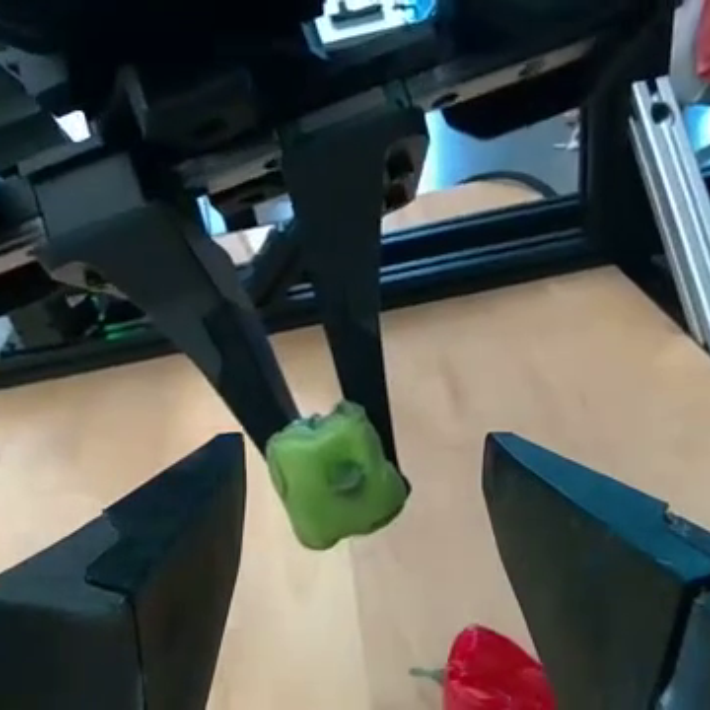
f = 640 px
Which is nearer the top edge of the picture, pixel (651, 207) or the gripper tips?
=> Pixel (651, 207) is nearer the top of the picture than the gripper tips.
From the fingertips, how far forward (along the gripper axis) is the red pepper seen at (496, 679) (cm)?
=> It's 4.4 cm.
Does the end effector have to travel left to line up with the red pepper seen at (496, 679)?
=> No.
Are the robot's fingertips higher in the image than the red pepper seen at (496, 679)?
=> Yes.
